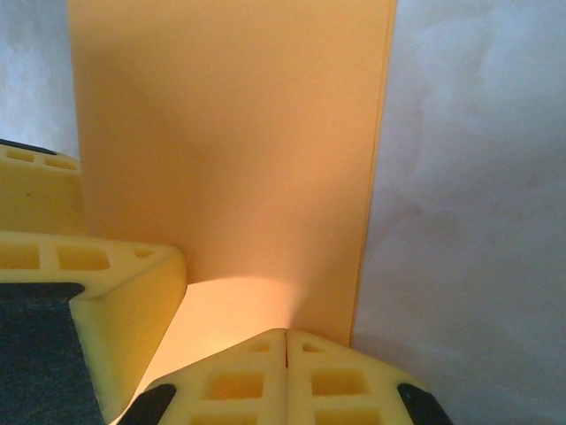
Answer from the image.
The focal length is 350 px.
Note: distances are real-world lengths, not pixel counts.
distance from the point at x=199, y=257 to the point at x=279, y=221 is roughly 3.2 centimetres
Looking through the camera, the point at x=22, y=225 is about 11.4 centimetres away.
Of the point at x=327, y=61 and the point at x=125, y=73, the one in front from the camera's view is the point at x=327, y=61.
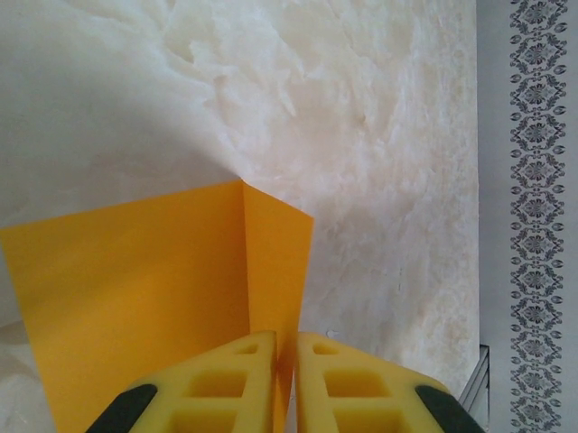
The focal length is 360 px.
distance from the point at x=59, y=205 to the point at x=99, y=133 is roughly 2.8 centimetres
Looking through the camera, the point at x=237, y=61 is about 16.8 centimetres away.
Of the point at x=107, y=364 and the point at x=421, y=362, the one in front from the camera's view is the point at x=107, y=364.
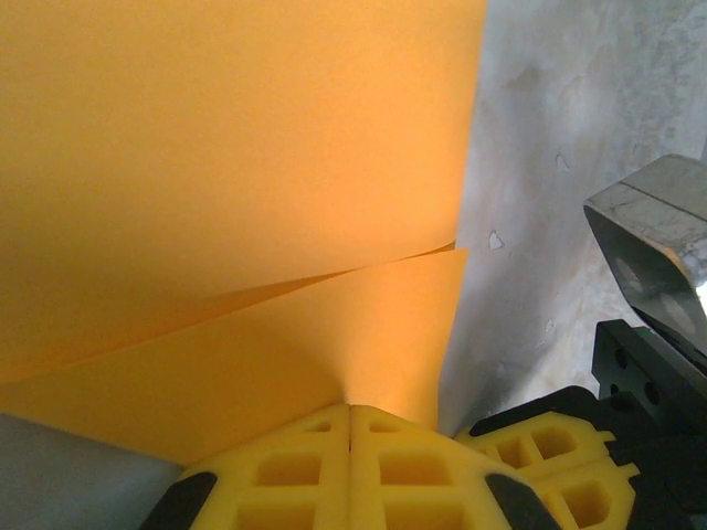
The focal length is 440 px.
distance from the point at x=318, y=443 to the point at x=489, y=49 is roughly 9.8 centimetres
Looking through the camera, the point at x=177, y=442 is about 6.6 centimetres away.
Of the point at x=282, y=193 and the point at x=489, y=49, the one in front from the camera's view is the point at x=282, y=193.
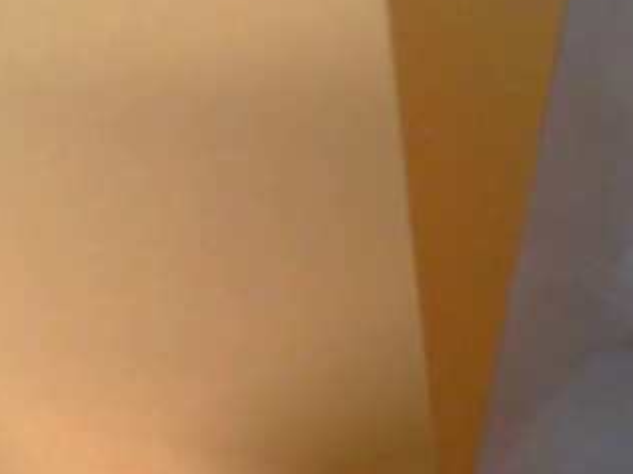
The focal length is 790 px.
distance from the point at x=71, y=189 to the point at x=529, y=343 is roughly 5.8 centimetres
Looking through the camera, the point at x=399, y=259 is about 7.6 centimetres away.
Of the point at x=625, y=347 and the point at x=29, y=121, the one in front from the camera's view is the point at x=625, y=347.
